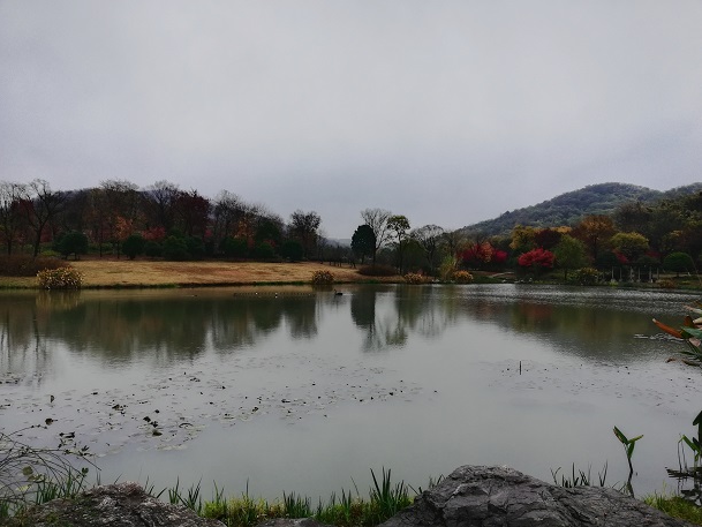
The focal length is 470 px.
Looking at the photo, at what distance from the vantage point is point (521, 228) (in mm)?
75098

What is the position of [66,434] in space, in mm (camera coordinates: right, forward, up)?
(-3900, 6389, -2337)

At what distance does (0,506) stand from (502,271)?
7244 cm

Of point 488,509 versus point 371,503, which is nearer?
point 488,509

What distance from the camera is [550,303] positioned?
28.5 metres

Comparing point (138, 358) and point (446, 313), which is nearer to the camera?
point (138, 358)

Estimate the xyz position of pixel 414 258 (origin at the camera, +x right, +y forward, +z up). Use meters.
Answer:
(8.02, 59.04, 0.58)

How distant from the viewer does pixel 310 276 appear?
4849cm

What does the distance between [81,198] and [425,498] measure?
8660cm

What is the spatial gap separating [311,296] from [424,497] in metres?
28.3

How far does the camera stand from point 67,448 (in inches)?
230

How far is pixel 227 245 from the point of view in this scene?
5792 centimetres

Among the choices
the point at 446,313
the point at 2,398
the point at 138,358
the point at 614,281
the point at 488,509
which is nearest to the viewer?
the point at 488,509

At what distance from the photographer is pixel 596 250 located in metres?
65.6

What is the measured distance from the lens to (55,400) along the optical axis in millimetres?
7950

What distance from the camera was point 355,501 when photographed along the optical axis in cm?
463

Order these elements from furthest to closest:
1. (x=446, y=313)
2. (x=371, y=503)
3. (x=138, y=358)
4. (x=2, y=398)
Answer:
(x=446, y=313) → (x=138, y=358) → (x=2, y=398) → (x=371, y=503)

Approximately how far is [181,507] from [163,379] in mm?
6717

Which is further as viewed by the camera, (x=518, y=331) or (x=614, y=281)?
(x=614, y=281)

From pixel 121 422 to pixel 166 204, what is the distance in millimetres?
68068

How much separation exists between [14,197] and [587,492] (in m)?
61.2

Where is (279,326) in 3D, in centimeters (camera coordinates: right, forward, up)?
(-266, 1734, -236)

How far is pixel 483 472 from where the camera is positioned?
145 inches
